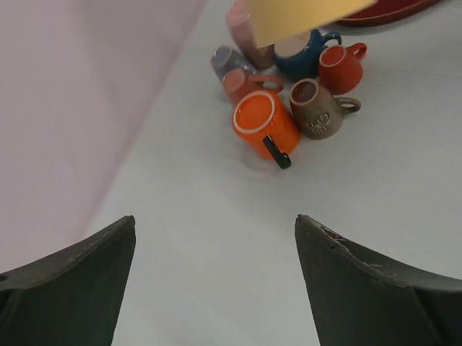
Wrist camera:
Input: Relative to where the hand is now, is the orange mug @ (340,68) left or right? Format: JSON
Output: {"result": "right"}
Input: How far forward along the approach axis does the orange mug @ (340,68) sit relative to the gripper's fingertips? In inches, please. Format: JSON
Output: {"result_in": 12.8}
